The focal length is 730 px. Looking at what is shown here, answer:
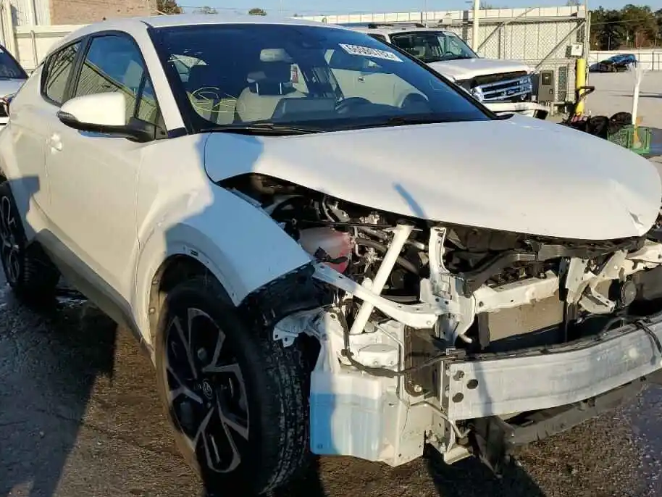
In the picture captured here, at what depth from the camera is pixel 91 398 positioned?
12.5ft

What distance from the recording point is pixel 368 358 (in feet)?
7.90

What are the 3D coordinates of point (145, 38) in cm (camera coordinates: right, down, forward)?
(-90, -103, 350)

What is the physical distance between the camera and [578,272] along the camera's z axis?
2801mm

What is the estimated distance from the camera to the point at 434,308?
2.43 metres

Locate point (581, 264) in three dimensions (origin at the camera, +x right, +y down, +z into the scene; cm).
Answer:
(96, 6, 280)

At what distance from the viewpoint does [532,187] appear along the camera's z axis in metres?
2.56

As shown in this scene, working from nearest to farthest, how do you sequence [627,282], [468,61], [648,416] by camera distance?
[627,282] < [648,416] < [468,61]

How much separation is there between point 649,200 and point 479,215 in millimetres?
844

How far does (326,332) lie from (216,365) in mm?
528

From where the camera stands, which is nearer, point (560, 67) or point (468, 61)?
point (468, 61)

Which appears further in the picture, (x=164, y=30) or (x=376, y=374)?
(x=164, y=30)

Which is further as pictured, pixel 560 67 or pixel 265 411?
pixel 560 67

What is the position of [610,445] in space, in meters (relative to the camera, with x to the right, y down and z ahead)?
(1.29, 0.90, 3.42)

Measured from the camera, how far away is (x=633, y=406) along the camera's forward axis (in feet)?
12.5

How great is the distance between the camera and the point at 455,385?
2.31 meters

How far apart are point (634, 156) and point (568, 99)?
485 inches

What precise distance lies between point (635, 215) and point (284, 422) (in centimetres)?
147

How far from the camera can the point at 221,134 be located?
2923mm

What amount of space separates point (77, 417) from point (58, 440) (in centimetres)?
21

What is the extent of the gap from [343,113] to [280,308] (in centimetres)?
128

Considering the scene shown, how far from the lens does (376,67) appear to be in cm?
389

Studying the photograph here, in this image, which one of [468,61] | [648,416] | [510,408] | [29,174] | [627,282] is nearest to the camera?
[510,408]
